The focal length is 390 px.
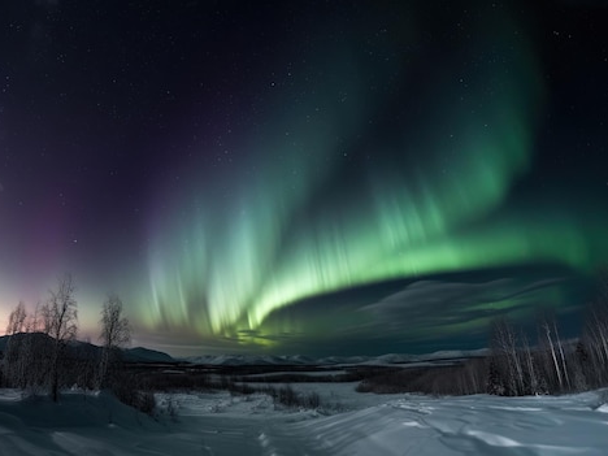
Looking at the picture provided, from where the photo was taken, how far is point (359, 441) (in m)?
13.2

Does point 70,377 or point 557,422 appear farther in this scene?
point 70,377

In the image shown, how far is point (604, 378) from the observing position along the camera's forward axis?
150ft

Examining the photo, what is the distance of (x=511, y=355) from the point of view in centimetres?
5783

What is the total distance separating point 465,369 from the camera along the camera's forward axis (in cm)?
7873

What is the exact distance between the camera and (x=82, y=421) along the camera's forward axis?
52.5 ft

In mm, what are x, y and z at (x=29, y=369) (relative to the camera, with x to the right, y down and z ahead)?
(-28426, 14624, 40147)

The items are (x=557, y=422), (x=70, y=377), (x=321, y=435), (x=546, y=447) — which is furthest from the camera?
(x=70, y=377)

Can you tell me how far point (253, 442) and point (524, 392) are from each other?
50.2 meters

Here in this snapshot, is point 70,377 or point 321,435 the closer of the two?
point 321,435

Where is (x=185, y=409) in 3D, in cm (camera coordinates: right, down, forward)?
(-1145, 1750, 3728)

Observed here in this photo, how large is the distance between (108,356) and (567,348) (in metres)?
85.0

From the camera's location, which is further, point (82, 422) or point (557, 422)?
point (82, 422)

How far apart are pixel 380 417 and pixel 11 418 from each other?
42.5ft

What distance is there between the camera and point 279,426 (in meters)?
22.5

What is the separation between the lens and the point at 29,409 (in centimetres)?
1510

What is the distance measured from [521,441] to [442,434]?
2290mm

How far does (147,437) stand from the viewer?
1374 centimetres

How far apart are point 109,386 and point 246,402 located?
17224 millimetres

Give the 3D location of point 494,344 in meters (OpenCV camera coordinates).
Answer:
(30.88, 18.92, 62.40)

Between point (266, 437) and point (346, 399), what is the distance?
163 ft

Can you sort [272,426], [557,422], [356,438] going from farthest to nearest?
[272,426] > [356,438] > [557,422]

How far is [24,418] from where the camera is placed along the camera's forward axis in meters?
14.3
